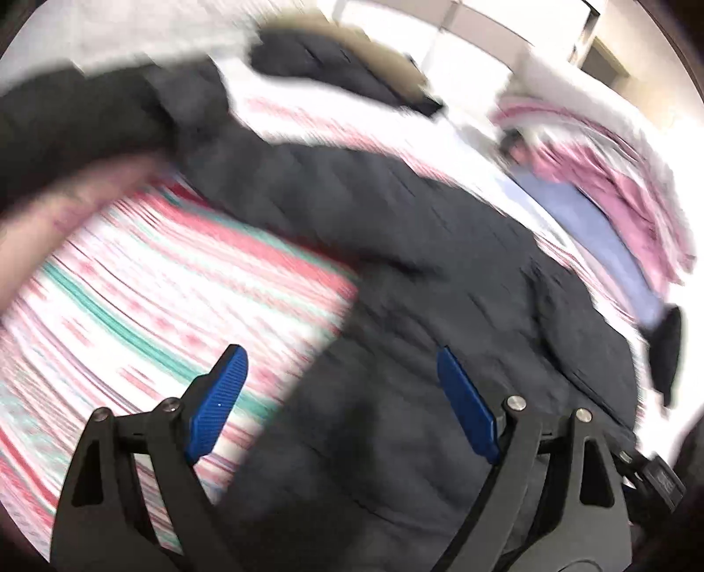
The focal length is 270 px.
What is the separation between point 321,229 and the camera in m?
0.23

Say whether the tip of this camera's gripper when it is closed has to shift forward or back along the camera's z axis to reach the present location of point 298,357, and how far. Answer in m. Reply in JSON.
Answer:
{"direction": "forward", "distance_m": 0.055}

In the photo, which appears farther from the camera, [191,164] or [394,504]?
[191,164]

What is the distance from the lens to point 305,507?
11.1 cm

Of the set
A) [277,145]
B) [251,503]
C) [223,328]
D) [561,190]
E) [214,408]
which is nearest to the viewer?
[214,408]

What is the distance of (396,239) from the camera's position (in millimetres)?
224

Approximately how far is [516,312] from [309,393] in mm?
220

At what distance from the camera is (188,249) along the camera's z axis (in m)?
0.21

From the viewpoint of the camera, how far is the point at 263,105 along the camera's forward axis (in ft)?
1.43

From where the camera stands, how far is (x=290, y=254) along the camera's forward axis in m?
0.23

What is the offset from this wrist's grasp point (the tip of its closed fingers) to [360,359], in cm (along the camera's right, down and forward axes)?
(1.2, 1.7, 4.3)

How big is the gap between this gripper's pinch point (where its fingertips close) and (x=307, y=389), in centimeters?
4.8

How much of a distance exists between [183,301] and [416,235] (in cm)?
20.0

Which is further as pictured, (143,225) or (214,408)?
(143,225)

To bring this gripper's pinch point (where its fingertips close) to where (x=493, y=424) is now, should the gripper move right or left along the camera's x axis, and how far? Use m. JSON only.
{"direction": "right", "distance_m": 0.043}

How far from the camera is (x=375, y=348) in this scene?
0.18 meters

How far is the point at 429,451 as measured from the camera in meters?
0.14

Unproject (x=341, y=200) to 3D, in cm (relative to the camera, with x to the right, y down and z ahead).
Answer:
(-0.1, -7.5, 24.5)

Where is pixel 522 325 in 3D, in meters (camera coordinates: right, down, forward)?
(0.187, 0.046, 0.233)

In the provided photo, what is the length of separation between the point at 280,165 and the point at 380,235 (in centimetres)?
12.4

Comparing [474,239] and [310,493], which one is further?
[474,239]

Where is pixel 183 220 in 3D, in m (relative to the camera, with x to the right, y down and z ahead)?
(-0.148, -0.057, 0.219)

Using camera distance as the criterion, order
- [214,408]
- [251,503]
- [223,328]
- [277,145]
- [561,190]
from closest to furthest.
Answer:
1. [214,408]
2. [251,503]
3. [223,328]
4. [277,145]
5. [561,190]

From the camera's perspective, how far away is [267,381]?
0.555 feet

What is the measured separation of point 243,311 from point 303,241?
84mm

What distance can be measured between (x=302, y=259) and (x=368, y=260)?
57 millimetres

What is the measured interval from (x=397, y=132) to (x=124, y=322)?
1.912ft
